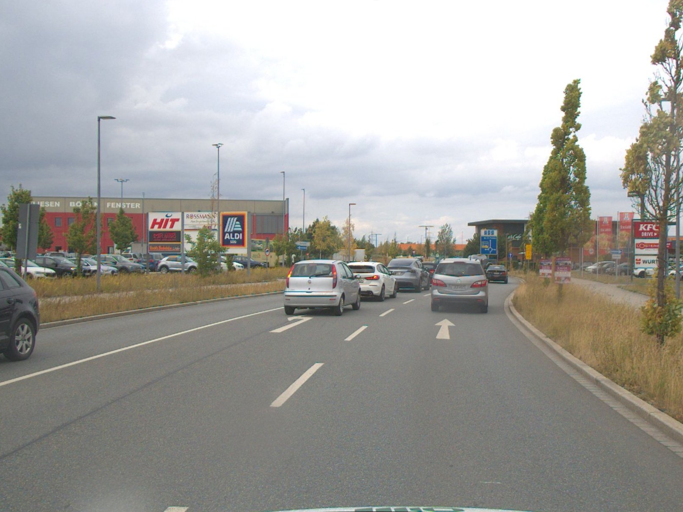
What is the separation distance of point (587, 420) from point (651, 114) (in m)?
5.86

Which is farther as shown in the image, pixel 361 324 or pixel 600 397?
pixel 361 324

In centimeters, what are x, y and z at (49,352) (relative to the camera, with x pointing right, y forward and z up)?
(-465, 1124, -146)

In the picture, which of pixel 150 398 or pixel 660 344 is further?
pixel 660 344

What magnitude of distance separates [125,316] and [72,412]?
13.5 metres

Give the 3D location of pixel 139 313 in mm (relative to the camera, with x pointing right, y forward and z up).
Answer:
(-5961, 20690, -1628)

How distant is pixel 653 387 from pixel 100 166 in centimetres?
2654

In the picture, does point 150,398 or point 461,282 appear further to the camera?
point 461,282

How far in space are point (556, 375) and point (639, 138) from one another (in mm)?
3958

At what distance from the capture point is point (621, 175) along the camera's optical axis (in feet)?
35.3

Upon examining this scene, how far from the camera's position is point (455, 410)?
278 inches

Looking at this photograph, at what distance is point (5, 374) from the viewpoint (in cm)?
933

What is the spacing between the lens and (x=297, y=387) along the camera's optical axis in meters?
8.20

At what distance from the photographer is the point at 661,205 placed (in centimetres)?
1060

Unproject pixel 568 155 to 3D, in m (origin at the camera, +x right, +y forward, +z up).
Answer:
(7.54, 22.60, 3.20)

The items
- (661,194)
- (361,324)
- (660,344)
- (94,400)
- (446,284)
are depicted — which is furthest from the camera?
(446,284)

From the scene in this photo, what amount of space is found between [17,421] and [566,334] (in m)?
9.32

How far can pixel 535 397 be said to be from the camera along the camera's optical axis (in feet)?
25.5

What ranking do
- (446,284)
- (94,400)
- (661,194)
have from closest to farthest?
(94,400), (661,194), (446,284)

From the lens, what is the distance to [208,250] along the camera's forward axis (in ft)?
134

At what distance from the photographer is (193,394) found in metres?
7.76

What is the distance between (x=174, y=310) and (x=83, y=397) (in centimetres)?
1470

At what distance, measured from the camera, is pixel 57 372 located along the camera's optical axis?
30.7 feet
